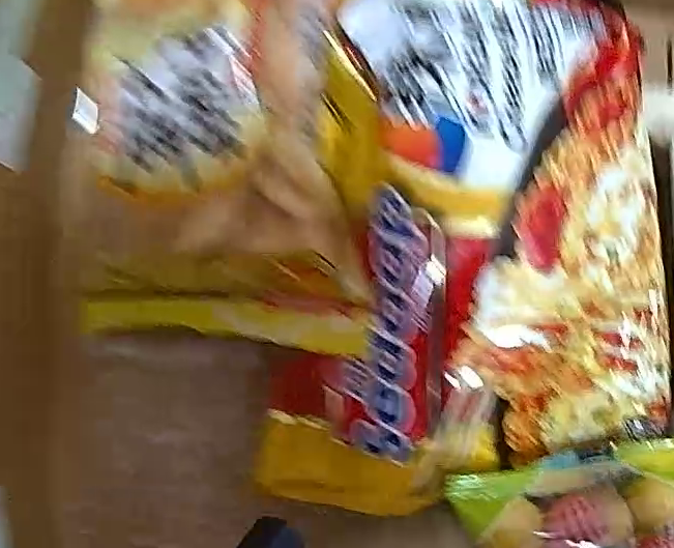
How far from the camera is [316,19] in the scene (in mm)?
144

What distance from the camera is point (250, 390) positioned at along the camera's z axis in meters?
0.176

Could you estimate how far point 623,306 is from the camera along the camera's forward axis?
15.2cm

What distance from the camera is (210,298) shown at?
0.509 ft

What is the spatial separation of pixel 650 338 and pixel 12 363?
6.86 inches

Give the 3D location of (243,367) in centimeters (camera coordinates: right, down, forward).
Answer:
(-2.7, 2.5, 17.6)

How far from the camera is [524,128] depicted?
5.89 inches

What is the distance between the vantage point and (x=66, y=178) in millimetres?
178

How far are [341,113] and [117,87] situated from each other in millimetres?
59

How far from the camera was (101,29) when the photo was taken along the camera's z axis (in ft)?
0.513

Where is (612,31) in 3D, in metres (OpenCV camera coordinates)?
(0.073, -0.071, 0.158)

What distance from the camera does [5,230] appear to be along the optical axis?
0.498 feet

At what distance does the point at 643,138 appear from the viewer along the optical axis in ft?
0.509

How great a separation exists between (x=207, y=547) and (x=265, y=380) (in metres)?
0.053

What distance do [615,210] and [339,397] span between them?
0.278 ft

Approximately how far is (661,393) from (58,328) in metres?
0.175

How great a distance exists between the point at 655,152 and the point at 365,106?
0.086 m

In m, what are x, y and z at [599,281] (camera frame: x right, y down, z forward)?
(0.067, 0.001, 0.151)
